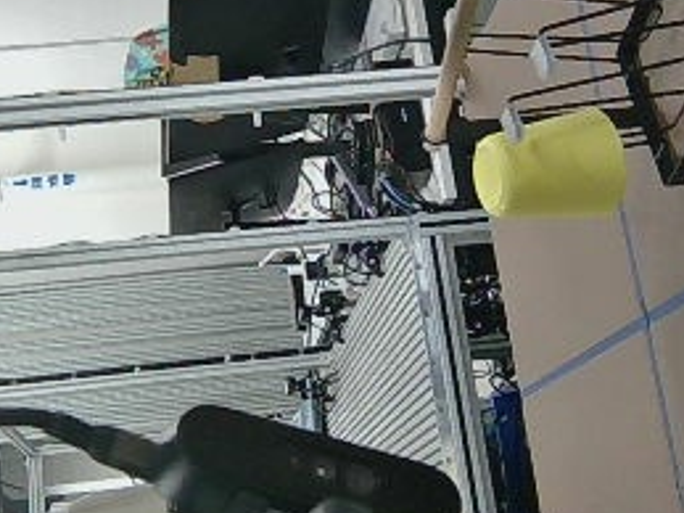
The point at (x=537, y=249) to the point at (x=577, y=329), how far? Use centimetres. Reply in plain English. They're about 12.3 centimetres apart.
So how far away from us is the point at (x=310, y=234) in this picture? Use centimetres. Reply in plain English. Close to 209.3 centimetres.
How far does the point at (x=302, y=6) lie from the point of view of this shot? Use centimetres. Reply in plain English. Its depth is about 228.2 centimetres.
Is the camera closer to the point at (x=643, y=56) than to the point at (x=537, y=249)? yes
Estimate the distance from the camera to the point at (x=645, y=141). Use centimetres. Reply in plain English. About 96.7 centimetres.
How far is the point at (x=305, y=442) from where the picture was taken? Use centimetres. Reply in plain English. I'd estimate 35.9 centimetres.
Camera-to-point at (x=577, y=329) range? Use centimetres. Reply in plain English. I'd estimate 118.5 centimetres.
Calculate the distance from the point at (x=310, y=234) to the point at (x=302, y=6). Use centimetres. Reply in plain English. Just about 47.2 centimetres.
